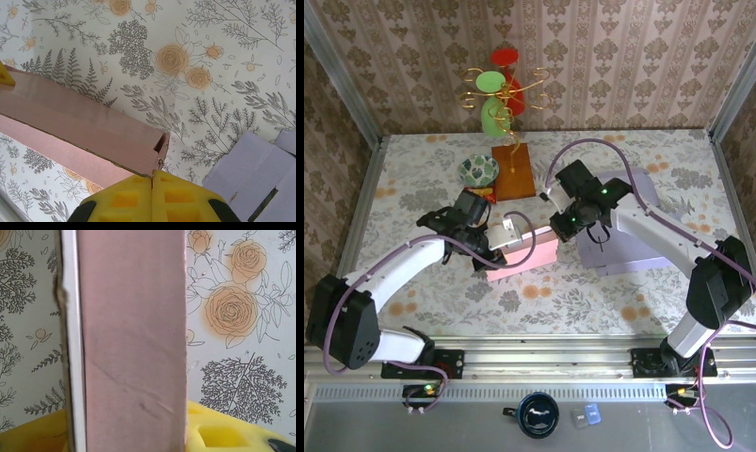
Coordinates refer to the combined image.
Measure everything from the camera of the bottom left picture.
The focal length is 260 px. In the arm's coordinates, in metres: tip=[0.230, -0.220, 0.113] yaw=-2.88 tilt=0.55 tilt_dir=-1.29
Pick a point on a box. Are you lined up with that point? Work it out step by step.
Box: pixel (132, 289)
Going straight down, the gripper lands at: (132, 413)
Gap right in the picture ≈ 0.001 m
Gap up in the picture ≈ 0.037 m
Picture right, in the arm's axes = (cos(yaw), sin(yaw)) = (cos(-2.88), sin(-2.88)) = (-0.966, -0.259)
Picture up, in the arm's axes = (-sin(yaw), cos(yaw)) = (0.259, -0.966)
Move = gap right · picture right + gap up · picture up = 0.001 · (-0.966, -0.259) + 0.037 · (0.259, -0.966) = (0.009, -0.036) m
Target = tip + move = (0.230, -0.220) + (0.009, -0.036) = (0.239, -0.256) m
Length of the move = √(0.009² + (-0.036)²) = 0.037 m
Lined up (within 0.02 m)? 0.037 ≥ 0.02, so no
